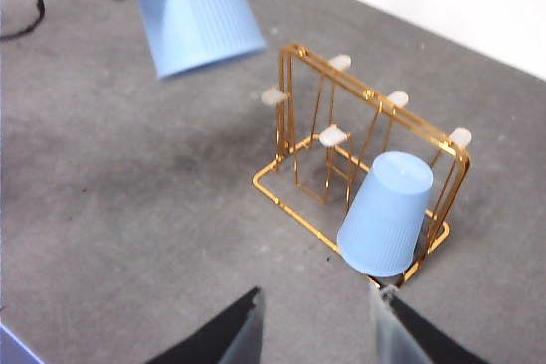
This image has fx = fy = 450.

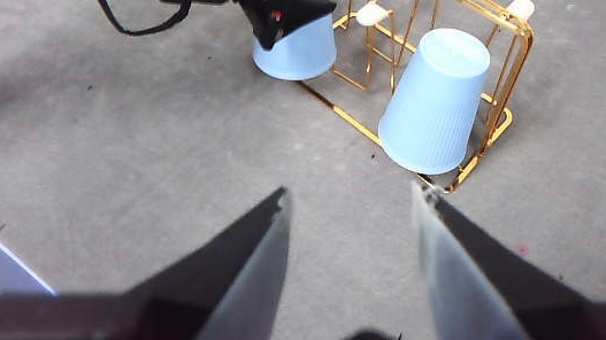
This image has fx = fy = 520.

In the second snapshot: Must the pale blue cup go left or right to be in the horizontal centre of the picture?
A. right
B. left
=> B.
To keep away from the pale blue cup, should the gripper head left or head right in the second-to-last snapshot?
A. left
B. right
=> A.
